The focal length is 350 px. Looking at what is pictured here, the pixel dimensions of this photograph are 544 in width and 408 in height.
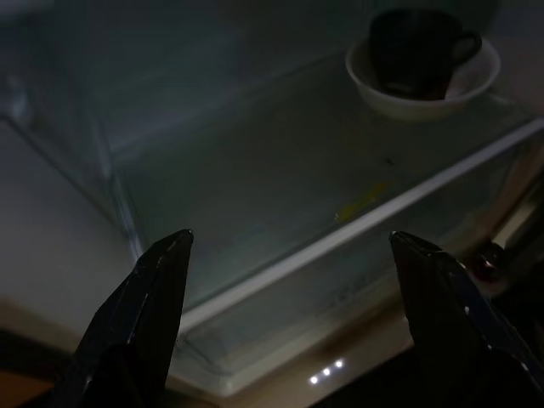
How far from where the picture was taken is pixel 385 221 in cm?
31.3

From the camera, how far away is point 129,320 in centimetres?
6.8

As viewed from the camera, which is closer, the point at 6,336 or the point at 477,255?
the point at 6,336

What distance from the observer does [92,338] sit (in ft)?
0.213

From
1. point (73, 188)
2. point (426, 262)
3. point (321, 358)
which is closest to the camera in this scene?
point (426, 262)

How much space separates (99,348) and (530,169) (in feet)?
1.566

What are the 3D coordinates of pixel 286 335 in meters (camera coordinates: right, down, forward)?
(0.012, 0.174, 0.441)

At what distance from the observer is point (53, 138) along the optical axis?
9.92 inches

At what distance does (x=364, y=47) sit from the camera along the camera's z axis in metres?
0.376

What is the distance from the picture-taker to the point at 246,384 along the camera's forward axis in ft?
1.412

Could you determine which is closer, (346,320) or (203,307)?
(203,307)

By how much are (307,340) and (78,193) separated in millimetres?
334

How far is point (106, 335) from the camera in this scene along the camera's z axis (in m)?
0.065

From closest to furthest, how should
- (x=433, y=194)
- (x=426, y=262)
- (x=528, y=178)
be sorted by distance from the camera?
(x=426, y=262), (x=433, y=194), (x=528, y=178)

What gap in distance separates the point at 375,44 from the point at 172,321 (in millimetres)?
361

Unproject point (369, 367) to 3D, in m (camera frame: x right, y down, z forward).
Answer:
(0.135, 0.244, 0.497)

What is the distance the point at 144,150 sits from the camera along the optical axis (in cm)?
40.3

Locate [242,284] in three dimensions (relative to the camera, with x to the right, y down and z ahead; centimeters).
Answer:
(-2.8, 6.9, 28.4)

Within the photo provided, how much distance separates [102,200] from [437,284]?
293 millimetres

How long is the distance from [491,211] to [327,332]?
0.285m

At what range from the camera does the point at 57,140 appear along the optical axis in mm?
256

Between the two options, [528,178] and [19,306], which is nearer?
[19,306]

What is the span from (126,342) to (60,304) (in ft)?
0.408
